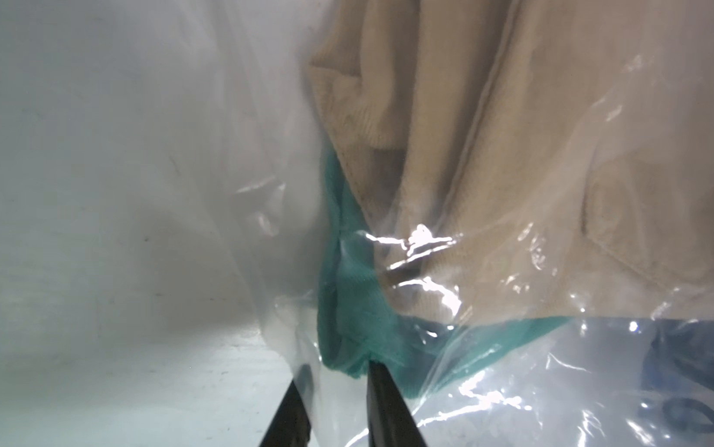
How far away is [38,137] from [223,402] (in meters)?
0.096

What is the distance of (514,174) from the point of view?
78mm

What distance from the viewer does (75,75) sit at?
2.60 inches

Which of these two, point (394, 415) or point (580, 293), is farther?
point (580, 293)

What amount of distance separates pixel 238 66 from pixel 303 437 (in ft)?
0.320

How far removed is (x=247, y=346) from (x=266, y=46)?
0.315 feet

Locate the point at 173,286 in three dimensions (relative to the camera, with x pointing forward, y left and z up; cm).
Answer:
(9.0, 5.8, -1.9)

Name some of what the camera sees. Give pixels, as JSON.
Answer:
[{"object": "teal trousers", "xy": [352, 307]}]

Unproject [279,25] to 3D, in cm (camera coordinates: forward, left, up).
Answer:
(8.3, 2.3, 5.5)

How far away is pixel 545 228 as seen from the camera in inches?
3.58

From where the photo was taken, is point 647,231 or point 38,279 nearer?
point 38,279

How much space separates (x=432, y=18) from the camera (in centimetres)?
7.2

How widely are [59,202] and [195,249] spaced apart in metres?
0.034

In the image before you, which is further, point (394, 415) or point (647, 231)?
point (647, 231)

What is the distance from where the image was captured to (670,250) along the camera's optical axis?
10.6 centimetres

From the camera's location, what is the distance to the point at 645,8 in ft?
0.266

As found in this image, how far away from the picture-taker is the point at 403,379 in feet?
0.335

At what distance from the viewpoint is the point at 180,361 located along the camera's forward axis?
0.097 metres
